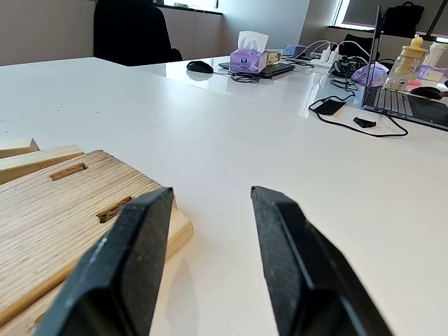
longest extent of the tissue box at <245, 61>:
5 inches
depth to the tissue box at <245, 61>:
30 inches
